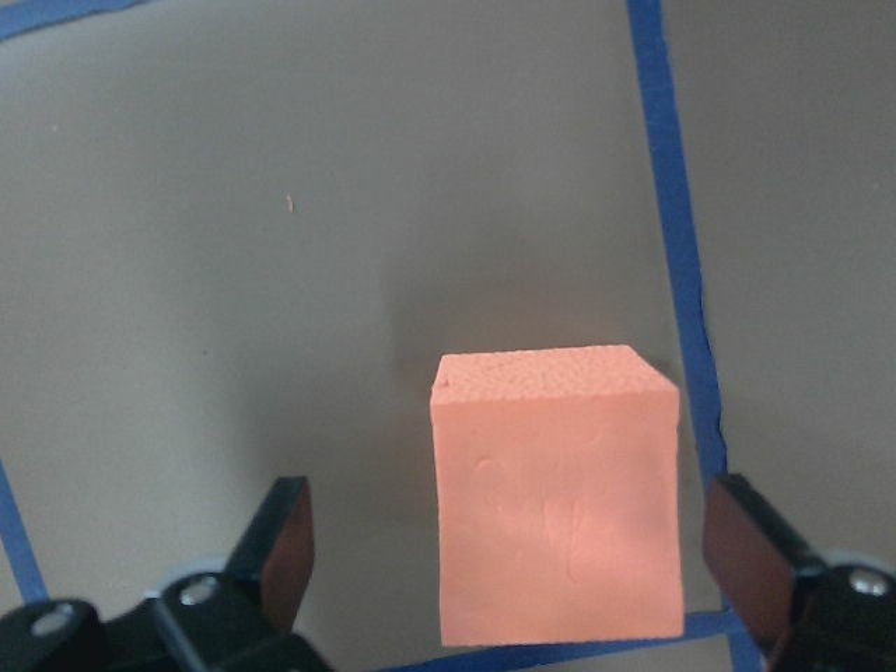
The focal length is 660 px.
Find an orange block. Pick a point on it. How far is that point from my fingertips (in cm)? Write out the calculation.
Where the fingertips would meet: at (506, 493), depth ≈ 15.9 cm
Orange block: at (556, 497), depth ≈ 15.6 cm
Forward = object depth - fingertip depth = 15.6 - 15.9 = -0.3 cm
Right of the fingertips ≈ 1.2 cm
Down from the fingertips ≈ 0.0 cm
Total distance = √(forward² + right² + down²) = √((-0.3)² + 1.2² + 0.0²) = 1.2 cm
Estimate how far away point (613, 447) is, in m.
0.153
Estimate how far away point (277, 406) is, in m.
0.217
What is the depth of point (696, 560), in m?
0.221
